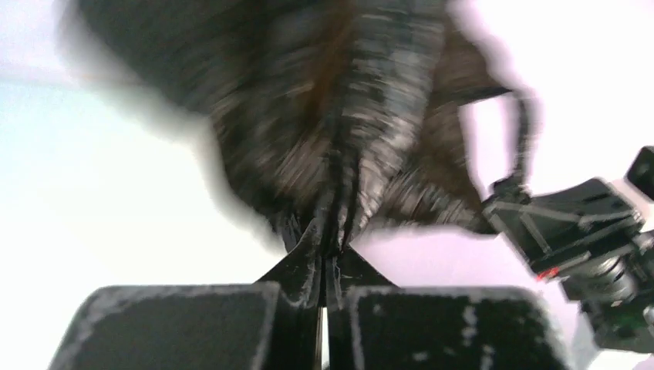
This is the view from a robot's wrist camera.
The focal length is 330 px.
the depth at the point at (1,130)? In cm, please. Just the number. 48.8
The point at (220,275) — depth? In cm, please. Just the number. 63.0
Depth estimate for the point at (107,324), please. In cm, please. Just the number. 3.1
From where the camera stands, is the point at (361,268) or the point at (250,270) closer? point at (361,268)
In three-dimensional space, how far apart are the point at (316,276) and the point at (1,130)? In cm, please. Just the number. 63.6
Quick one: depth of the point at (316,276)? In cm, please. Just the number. 8.5
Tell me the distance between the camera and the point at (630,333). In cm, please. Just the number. 34.1
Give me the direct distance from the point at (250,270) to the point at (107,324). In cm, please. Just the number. 68.6
